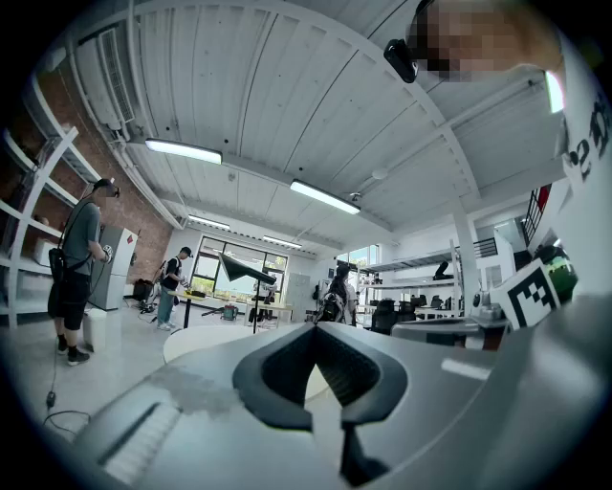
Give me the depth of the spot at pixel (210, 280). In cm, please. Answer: 406 centimetres.
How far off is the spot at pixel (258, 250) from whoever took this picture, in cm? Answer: 486 centimetres.
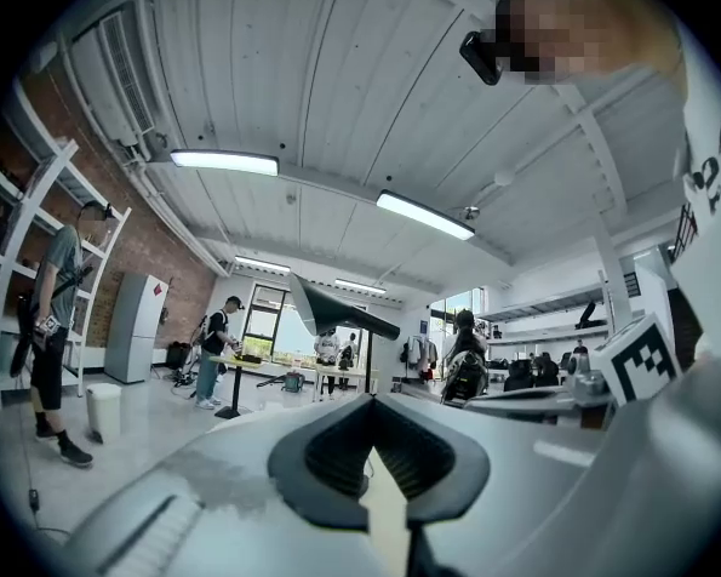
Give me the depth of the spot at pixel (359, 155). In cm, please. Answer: 142 centimetres.
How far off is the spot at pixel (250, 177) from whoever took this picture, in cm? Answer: 169 centimetres.
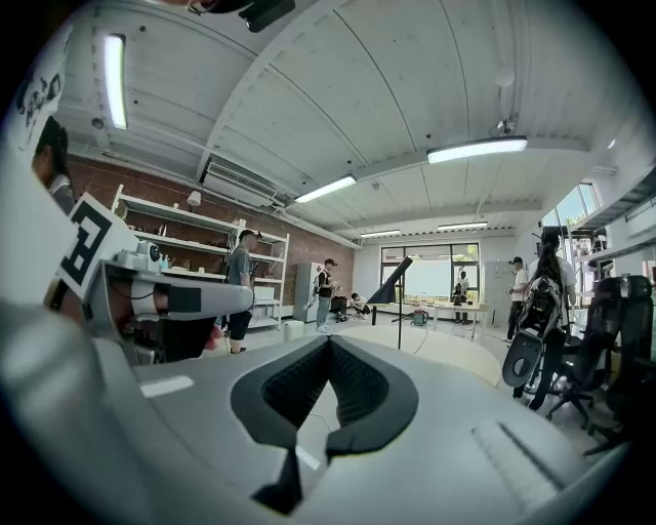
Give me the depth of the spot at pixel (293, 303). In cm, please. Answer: 346 centimetres.
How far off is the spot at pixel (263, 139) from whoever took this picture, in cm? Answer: 151 centimetres.
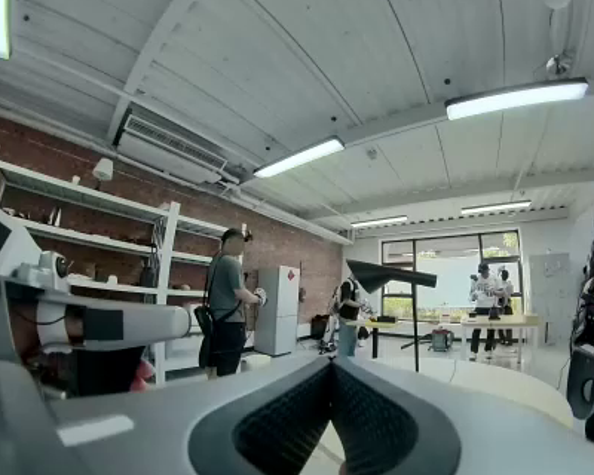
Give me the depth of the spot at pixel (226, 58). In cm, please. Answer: 143 centimetres.
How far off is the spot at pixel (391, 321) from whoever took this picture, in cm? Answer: 235 centimetres.
